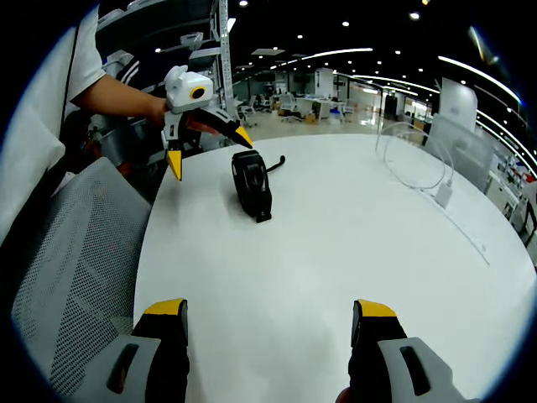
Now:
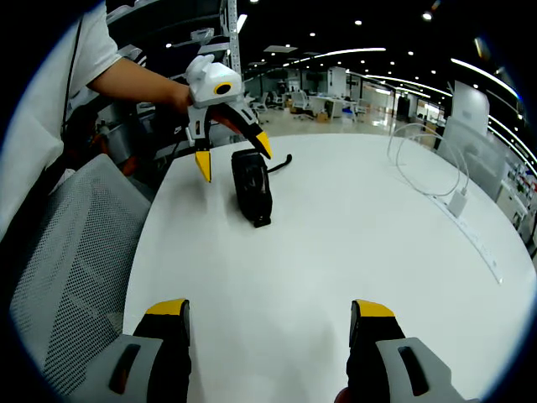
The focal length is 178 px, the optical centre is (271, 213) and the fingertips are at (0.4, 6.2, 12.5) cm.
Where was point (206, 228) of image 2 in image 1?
[207, 227]
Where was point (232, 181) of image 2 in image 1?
[232, 181]
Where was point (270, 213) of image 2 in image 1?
[270, 209]
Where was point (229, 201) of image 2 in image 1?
[229, 199]
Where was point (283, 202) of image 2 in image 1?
[280, 200]
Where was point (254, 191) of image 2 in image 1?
[255, 189]
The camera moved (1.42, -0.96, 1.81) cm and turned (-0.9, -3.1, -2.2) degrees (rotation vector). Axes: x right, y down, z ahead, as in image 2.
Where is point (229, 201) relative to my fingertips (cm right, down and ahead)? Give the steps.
Match in image 1: (229, 199)
Lens distortion: small
With the camera's turn undone = (229, 199) rotated by (0.9, 3.1, 2.2) degrees = (240, 195)
Shift in x = 240 - 229 = 11 px
Pixels from centre = 240 - 271 = -31 px
Depth = (focal length * move right - pixels from centre * move ahead) / shift = (178 * 1.42 - (-31) * 1.81) / 11 = (252.76 - (-56.11)) / 11 = 308.87 / 11 = 28.1 cm
Right of the camera = (x - centre x) * depth / focal length = (229 - 271) * 28.1 / 178 = -6.6 cm
Down from the camera = (y - centre y) * depth / focal length = (201 - 213) * 28.1 / 178 = -1.9 cm
From the fingertips = (right, down, depth) - fingertips = (-6.6, -1.9, 28.1) - (0.4, 6.2, 12.5) = (-7.0, -8.1, 15.6) cm
Between the fingers? no
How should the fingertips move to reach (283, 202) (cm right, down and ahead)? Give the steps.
Match in image 1: (280, 200)
Lens distortion: small
With the camera's turn undone = (280, 200) rotated by (0.9, 3.1, 2.2) degrees = (290, 198)
Shift in x = 290 - 283 = 7 px, too small to triangulate
Depth ≈ 28.0 cm
Right of the camera = (x - centre x) * depth / focal length = (283 - 271) * 28.0 / 178 = 1.9 cm
Down from the camera = (y - centre y) * depth / focal length = (202 - 213) * 28.0 / 178 = -1.7 cm
From the fingertips = (right, down, depth) - fingertips = (1.9, -1.7, 28.0) - (0.4, 6.2, 12.5) = (1.5, -7.9, 15.5) cm
Between the fingers? no
